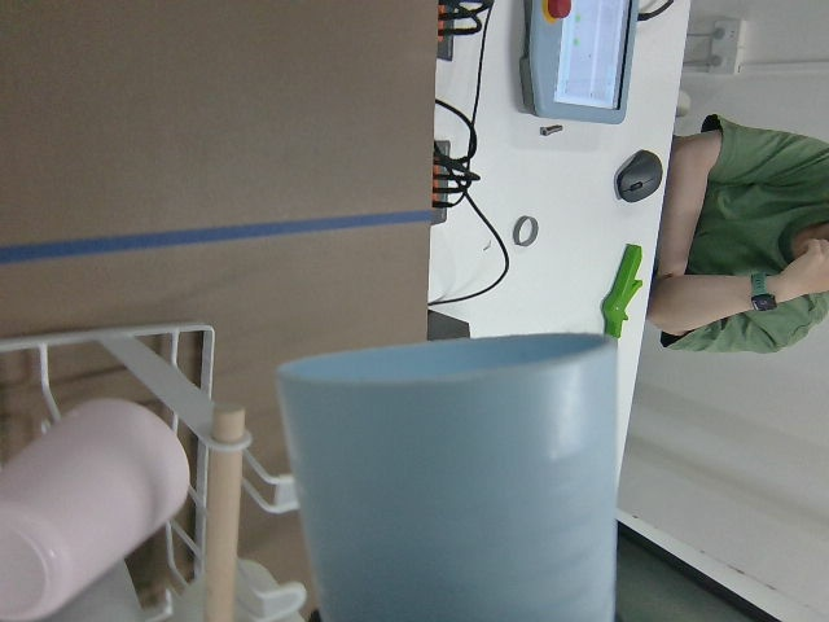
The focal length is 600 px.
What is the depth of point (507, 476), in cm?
8.8
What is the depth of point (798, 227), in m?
1.165
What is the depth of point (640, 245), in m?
1.069
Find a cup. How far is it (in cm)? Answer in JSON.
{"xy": [446, 481], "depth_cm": 8.6}
